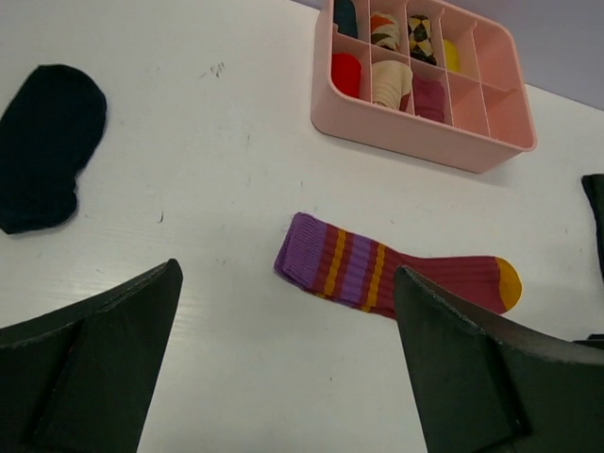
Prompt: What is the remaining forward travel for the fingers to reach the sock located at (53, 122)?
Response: 0.23 m.

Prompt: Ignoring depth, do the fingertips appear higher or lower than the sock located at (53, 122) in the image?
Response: Lower.

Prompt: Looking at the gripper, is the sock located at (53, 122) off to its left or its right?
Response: Left.

